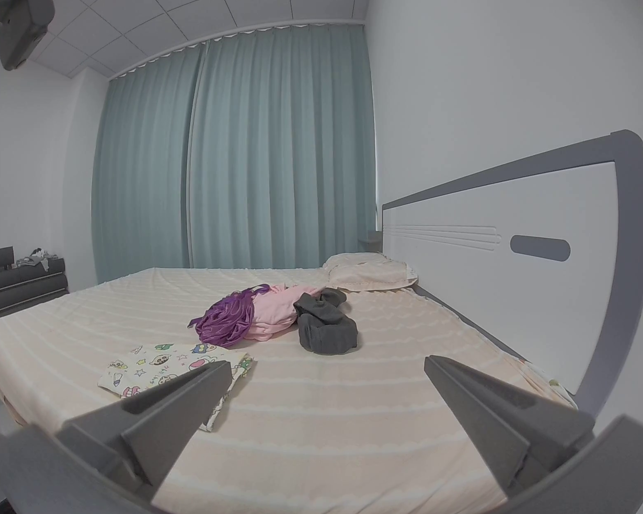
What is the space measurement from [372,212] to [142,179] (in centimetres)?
234.6

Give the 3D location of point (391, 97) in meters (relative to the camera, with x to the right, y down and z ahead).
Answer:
(0.468, -1.071, 1.184)

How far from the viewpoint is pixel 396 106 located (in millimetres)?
1110

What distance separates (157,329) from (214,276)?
78.2 centimetres

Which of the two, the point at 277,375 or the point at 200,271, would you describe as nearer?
the point at 277,375

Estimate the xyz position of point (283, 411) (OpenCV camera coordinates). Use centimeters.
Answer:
(-6.7, 26.7, 31.7)

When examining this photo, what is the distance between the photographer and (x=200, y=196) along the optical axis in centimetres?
175.9

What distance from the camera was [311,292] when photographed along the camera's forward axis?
0.706 metres

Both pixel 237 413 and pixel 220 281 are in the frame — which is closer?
pixel 237 413

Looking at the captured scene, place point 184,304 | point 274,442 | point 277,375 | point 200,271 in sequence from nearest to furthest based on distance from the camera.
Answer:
point 274,442 < point 277,375 < point 184,304 < point 200,271

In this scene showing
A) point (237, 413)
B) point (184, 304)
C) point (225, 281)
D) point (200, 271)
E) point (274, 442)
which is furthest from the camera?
point (200, 271)

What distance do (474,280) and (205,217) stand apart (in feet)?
6.565

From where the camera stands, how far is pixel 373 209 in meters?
1.844

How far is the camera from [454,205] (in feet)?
2.078

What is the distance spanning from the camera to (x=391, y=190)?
138.3cm

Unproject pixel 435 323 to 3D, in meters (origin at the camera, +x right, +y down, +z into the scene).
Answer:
(0.359, 0.210, 0.605)

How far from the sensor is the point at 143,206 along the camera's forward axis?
5.744 feet

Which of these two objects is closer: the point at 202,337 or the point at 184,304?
the point at 202,337

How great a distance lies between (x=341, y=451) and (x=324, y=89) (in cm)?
229.9

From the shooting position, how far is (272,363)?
1.500ft

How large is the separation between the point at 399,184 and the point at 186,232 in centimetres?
188.7

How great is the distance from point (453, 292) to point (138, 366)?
2.996 ft

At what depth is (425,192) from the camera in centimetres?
85.1
